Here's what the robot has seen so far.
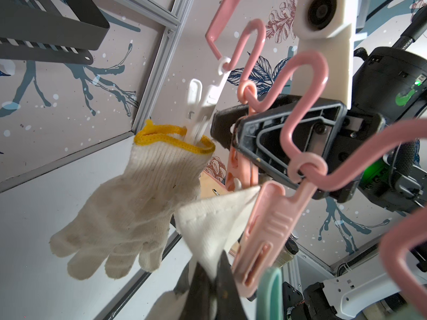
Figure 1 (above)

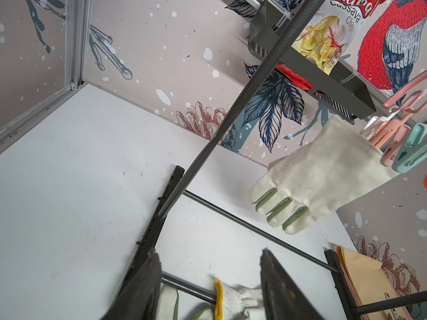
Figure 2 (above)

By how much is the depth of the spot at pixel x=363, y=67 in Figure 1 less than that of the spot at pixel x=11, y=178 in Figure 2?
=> 106 millimeters
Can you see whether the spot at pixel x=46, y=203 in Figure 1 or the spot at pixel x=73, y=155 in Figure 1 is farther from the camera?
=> the spot at pixel x=73, y=155 in Figure 1
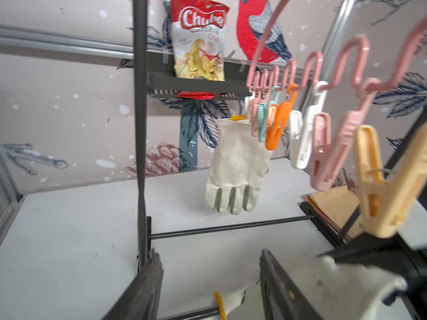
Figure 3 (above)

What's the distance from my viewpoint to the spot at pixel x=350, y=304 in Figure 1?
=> 411 millimeters
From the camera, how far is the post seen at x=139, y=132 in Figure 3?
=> 241 millimeters
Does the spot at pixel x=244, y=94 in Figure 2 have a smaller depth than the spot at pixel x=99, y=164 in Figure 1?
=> yes
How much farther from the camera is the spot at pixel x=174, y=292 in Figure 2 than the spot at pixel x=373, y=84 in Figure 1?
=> 147 millimeters
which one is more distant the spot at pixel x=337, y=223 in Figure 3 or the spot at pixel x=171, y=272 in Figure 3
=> the spot at pixel x=337, y=223 in Figure 3
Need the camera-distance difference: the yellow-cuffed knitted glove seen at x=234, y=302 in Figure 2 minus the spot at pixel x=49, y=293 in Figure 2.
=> 97 millimeters
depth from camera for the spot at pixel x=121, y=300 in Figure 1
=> 341 millimeters
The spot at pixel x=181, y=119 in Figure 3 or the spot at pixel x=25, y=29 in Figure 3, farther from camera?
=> the spot at pixel x=181, y=119 in Figure 3
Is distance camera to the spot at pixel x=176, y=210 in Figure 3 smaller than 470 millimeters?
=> no
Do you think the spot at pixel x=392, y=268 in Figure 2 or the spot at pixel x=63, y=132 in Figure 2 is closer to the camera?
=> the spot at pixel x=63, y=132 in Figure 2
